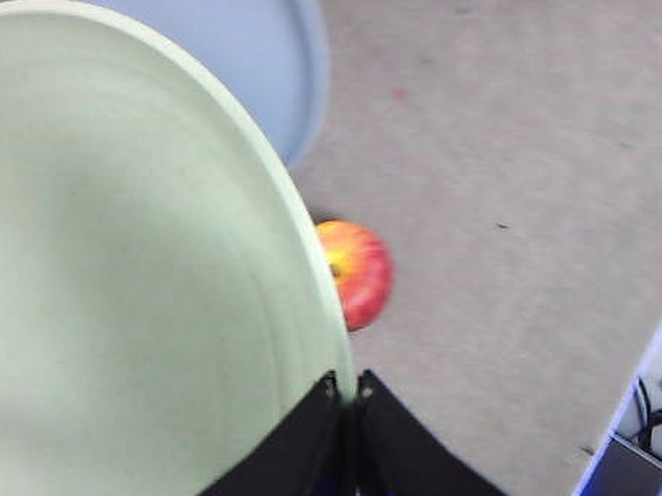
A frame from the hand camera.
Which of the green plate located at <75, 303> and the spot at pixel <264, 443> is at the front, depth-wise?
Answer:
The spot at pixel <264, 443> is closest.
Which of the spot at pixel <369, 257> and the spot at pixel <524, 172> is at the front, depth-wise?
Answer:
The spot at pixel <369, 257> is closest.
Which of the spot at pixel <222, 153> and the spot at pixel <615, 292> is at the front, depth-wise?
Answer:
The spot at pixel <222, 153> is closest.
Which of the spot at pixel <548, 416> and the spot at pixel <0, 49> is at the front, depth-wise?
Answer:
The spot at pixel <0, 49> is closest.
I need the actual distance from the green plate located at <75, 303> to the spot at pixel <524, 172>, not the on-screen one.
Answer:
About 39.3 cm.
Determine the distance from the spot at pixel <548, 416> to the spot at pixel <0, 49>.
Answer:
roughly 39.4 cm
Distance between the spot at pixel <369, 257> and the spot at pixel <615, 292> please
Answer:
I'd say 18.4 cm.
